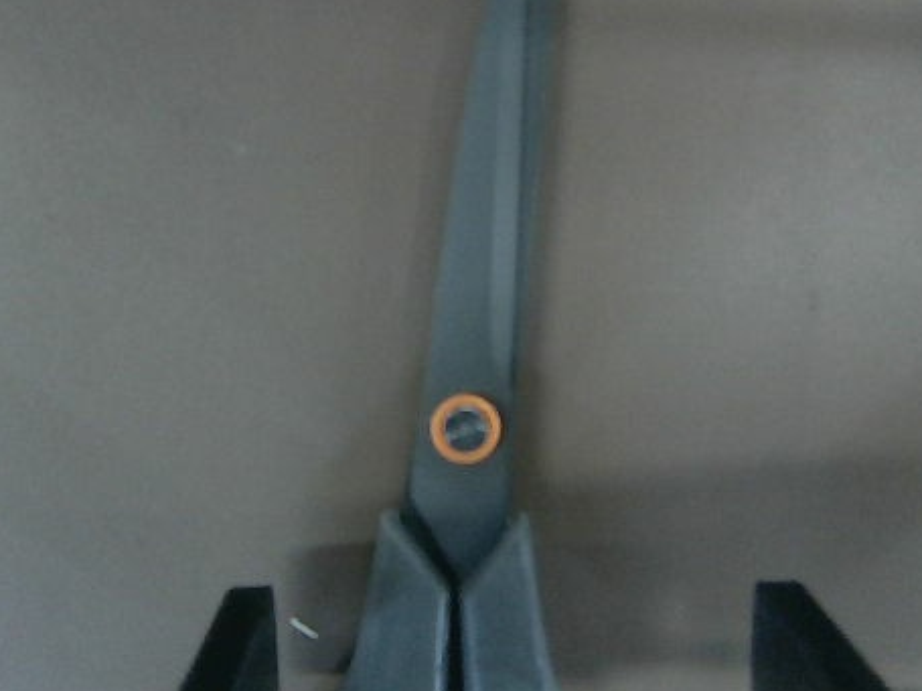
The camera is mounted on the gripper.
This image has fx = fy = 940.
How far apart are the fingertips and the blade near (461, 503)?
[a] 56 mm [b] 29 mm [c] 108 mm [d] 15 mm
[b]

